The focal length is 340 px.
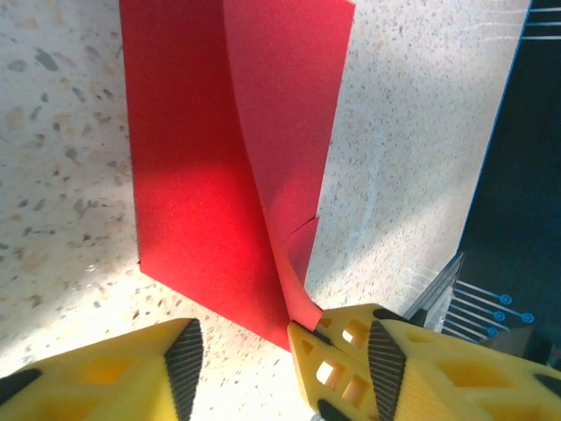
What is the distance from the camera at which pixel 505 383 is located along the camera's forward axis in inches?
2.34

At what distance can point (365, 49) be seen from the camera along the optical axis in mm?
178

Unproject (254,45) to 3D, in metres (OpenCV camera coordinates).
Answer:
(-0.009, -0.055, 0.114)

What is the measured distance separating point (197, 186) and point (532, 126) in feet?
2.05

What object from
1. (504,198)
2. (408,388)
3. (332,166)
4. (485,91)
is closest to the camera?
(408,388)

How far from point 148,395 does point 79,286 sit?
53mm

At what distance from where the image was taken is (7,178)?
0.256ft

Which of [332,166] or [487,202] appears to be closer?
[332,166]

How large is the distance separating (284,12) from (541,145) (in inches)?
23.39

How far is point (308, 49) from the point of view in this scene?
13.9 centimetres

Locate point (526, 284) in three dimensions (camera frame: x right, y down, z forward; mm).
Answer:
(434, 132, 596)

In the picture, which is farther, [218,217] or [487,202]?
[487,202]

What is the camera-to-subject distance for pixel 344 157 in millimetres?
194

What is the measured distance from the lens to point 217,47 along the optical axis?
0.10 metres

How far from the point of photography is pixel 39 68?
7.6 cm

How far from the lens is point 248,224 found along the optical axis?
134 millimetres

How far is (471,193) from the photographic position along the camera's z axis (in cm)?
52.8

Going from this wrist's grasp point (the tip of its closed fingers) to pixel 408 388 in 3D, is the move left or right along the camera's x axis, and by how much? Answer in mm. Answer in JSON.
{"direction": "right", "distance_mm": 23}

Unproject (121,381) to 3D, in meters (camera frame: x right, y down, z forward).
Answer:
(-0.028, 0.030, 0.060)

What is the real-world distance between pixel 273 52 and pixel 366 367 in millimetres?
127

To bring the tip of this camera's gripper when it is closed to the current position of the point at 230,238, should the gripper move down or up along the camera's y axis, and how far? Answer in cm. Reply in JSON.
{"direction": "up", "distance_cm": 2.3}

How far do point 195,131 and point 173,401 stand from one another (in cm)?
7.2

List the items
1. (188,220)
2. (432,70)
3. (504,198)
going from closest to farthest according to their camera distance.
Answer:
(188,220)
(432,70)
(504,198)

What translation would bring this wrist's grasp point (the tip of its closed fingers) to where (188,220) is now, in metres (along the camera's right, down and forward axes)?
(-0.033, -0.031, 0.023)

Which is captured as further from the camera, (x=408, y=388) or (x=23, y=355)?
(x=23, y=355)

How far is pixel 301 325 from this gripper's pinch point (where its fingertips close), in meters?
0.07

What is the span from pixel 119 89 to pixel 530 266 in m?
0.70
